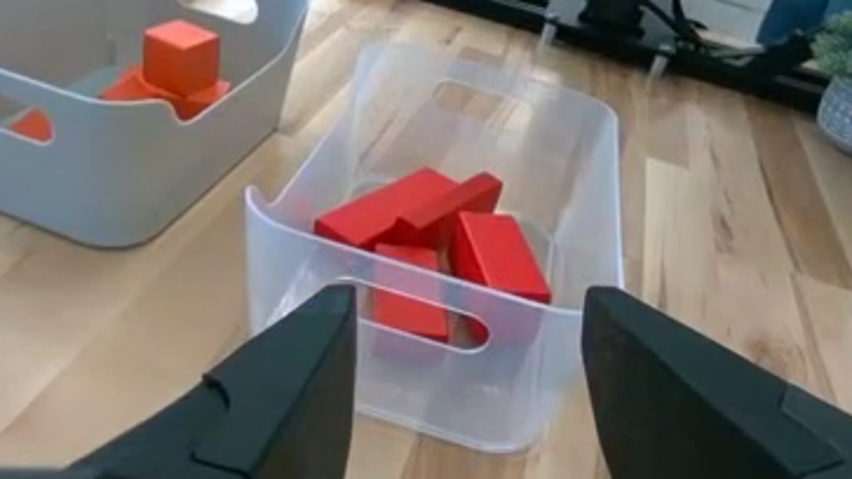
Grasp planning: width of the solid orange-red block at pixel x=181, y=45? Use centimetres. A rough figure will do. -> 4
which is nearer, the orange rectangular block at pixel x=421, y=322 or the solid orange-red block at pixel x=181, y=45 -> orange rectangular block
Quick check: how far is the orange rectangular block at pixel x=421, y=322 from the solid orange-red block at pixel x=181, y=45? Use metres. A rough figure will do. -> 0.22
